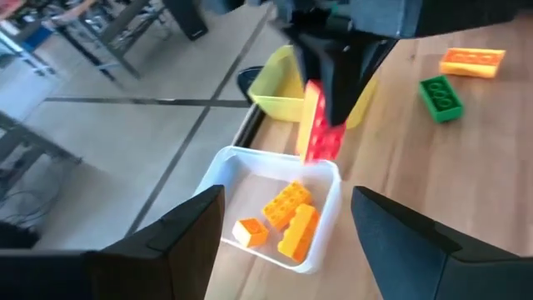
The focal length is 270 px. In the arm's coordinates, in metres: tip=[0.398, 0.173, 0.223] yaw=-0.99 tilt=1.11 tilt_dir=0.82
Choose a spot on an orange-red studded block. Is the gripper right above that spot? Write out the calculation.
Orange-red studded block: at (295, 244)
Going straight down, the gripper lands: below the picture
Error right in the picture ≈ -0.070 m
Error up in the picture ≈ 0.064 m
Picture right, in the arm's axes = (cos(yaw), sin(yaw)) = (cos(-0.99), sin(-0.99)) = (0.549, -0.836)
Picture up, in the arm's axes = (-sin(yaw), cos(yaw)) = (0.836, 0.549)
Move = error right * picture right + error up * picture up = -0.070 * (0.549, -0.836) + 0.064 * (0.836, 0.549) = (0.015, 0.094) m
Target = tip + move = (0.398, 0.173) + (0.015, 0.094) = (0.413, 0.267) m
Length of the move = sqrt(0.015^2 + 0.094^2) = 0.095 m
Lined up (within 0.02 m)? 0.095 >= 0.02, so no
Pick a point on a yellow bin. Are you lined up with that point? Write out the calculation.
Yellow bin: at (276, 88)
Going straight down, the gripper lands: below the picture
Error right in the picture ≈ -0.087 m
Error up in the picture ≈ 0.367 m
Picture right, in the arm's axes = (cos(yaw), sin(yaw)) = (cos(-0.99), sin(-0.99)) = (0.549, -0.836)
Picture up, in the arm's axes = (-sin(yaw), cos(yaw)) = (0.836, 0.549)
Move = error right * picture right + error up * picture up = -0.087 * (0.549, -0.836) + 0.367 * (0.836, 0.549) = (0.259, 0.274) m
Target = tip + move = (0.398, 0.173) + (0.259, 0.274) = (0.657, 0.447) m
Length of the move = sqrt(0.259^2 + 0.274^2) = 0.377 m
Lined up (within 0.02 m)? 0.377 >= 0.02, so no
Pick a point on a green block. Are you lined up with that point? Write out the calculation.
Green block: at (439, 96)
Going straight down, the gripper lands: below the picture
Error right in the picture ≈ 0.144 m
Error up in the picture ≈ 0.236 m
Picture right, in the arm's axes = (cos(yaw), sin(yaw)) = (cos(-0.99), sin(-0.99)) = (0.549, -0.836)
Picture up, in the arm's axes = (-sin(yaw), cos(yaw)) = (0.836, 0.549)
Move = error right * picture right + error up * picture up = 0.144 * (0.549, -0.836) + 0.236 * (0.836, 0.549) = (0.276, 0.009) m
Target = tip + move = (0.398, 0.173) + (0.276, 0.009) = (0.674, 0.182) m
Length of the move = sqrt(0.276^2 + 0.009^2) = 0.276 m
Lined up (within 0.02 m)? 0.276 >= 0.02, so no
